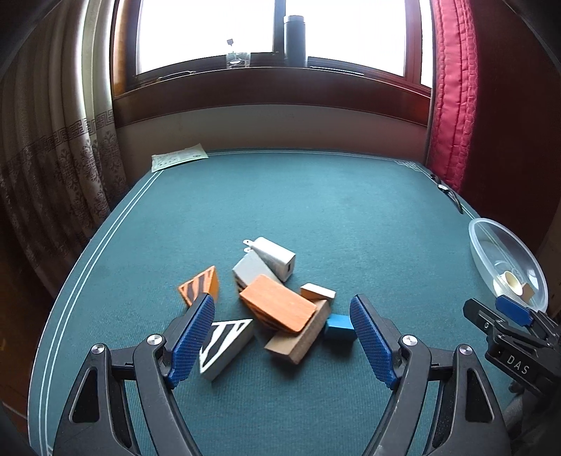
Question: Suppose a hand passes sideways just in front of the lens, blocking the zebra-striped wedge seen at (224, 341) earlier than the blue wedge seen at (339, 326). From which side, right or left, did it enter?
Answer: left

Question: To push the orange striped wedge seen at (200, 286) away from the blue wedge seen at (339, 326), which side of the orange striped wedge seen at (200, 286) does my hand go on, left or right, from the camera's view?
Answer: right

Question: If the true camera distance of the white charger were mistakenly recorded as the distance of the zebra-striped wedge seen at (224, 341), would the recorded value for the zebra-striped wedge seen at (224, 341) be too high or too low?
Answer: too high

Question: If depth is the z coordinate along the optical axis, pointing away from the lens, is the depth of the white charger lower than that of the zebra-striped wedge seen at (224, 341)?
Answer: no

